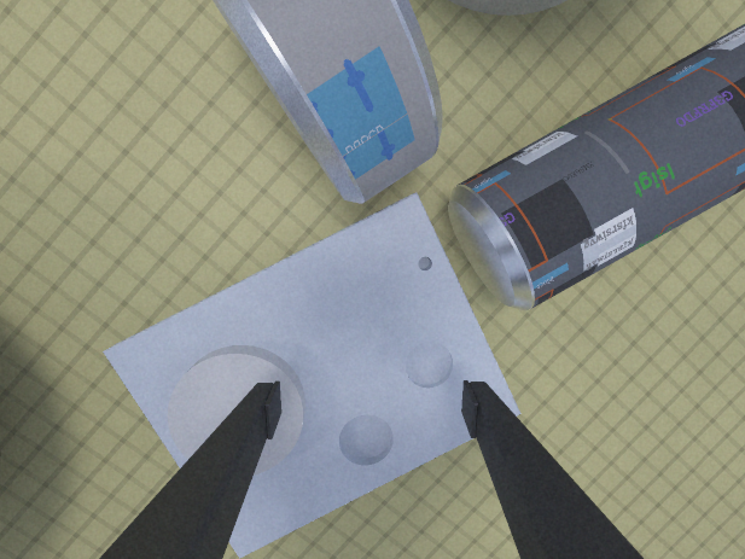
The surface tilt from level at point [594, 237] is 15 degrees.
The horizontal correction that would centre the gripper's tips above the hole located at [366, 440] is 4 centimeters.
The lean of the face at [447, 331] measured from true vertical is 90 degrees.
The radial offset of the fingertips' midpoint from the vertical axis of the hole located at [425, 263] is 5 centimeters.
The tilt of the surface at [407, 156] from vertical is 25 degrees.
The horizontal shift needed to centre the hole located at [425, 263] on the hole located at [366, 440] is 8 centimeters.
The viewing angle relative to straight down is 11 degrees.
